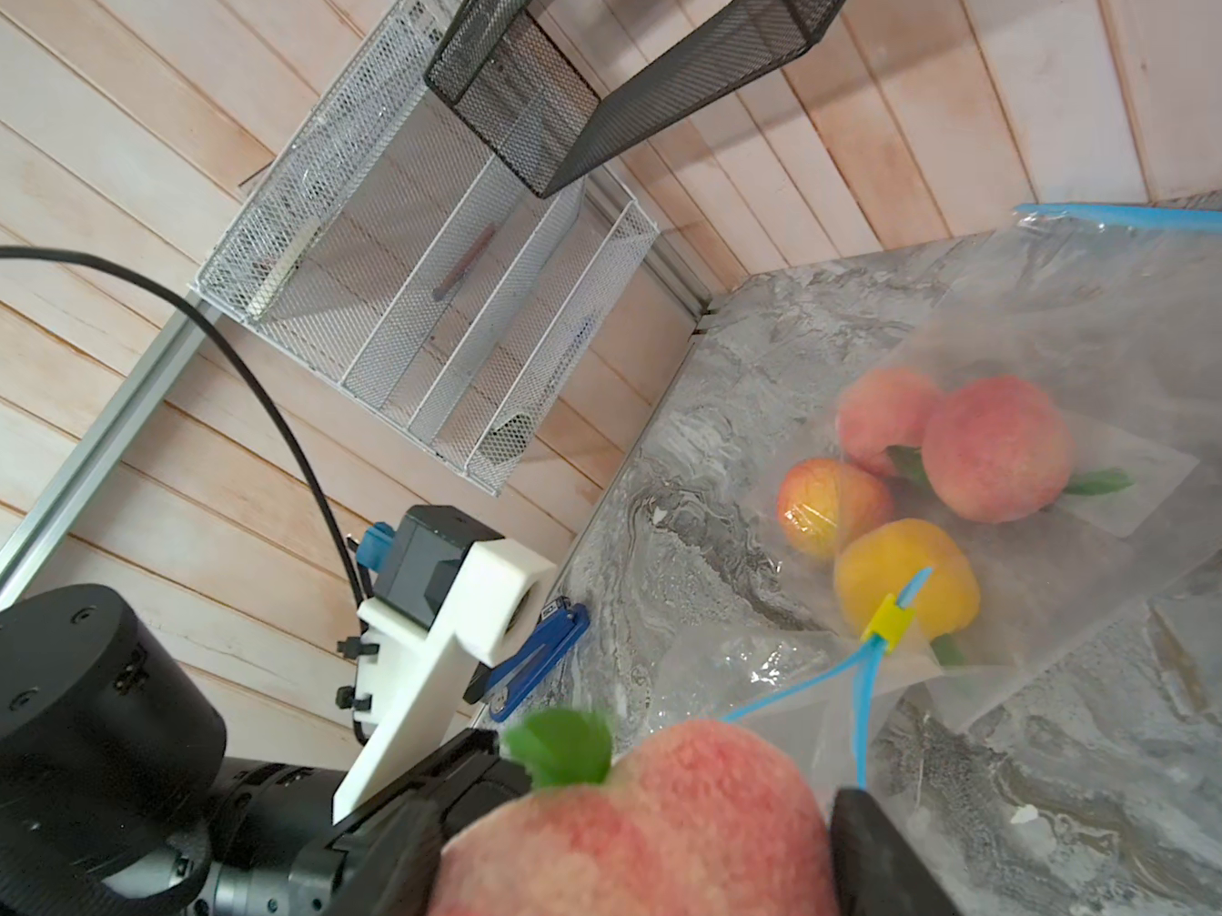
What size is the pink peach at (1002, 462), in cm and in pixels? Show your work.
Physical size: about 7.7 cm
Edges: (964, 386), (1028, 514)
Size in the image = sqrt((1028 - 964)^2 + (514 - 386)^2) = 143 px
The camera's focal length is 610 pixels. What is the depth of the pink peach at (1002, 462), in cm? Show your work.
Depth = focal length * physical size / size in the image = 610 * 7.7 / 143 = 32.8 cm
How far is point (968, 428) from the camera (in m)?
0.35
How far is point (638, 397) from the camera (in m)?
0.82
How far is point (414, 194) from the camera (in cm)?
61.8
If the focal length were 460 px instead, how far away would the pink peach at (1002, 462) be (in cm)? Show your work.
Depth = focal length * physical size / size in the image = 460 * 7.7 / 143 = 24.8 cm
